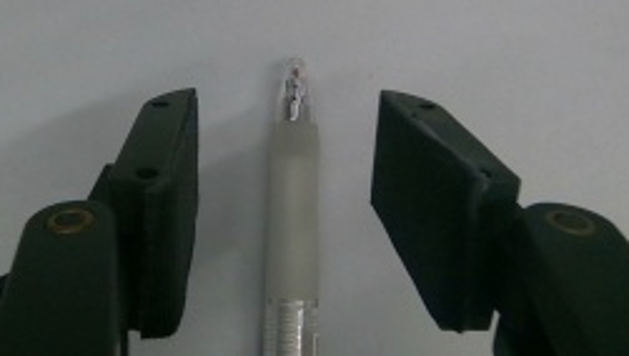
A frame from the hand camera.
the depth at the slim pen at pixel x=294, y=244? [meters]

0.127 meters

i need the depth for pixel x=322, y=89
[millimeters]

137 millimeters

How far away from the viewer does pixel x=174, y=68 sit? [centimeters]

12.8 centimeters

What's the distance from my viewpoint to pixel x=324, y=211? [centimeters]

13.3 centimeters

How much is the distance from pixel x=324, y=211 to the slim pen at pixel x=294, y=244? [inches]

0.5 inches

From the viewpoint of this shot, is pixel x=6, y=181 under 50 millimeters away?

No

